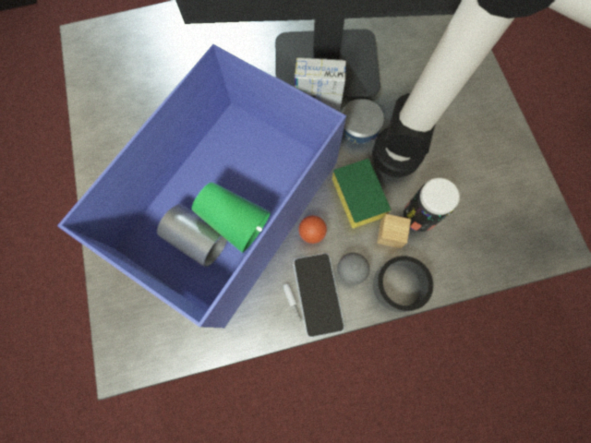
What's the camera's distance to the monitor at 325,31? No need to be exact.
Close to 738 mm.
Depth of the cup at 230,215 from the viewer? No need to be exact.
Its depth is about 611 mm.
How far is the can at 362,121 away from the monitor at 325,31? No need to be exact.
approx 187 mm
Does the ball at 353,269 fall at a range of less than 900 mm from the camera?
Yes.
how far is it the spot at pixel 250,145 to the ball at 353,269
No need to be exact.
~326 mm
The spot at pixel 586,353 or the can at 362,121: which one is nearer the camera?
The can at 362,121, by the look of it.
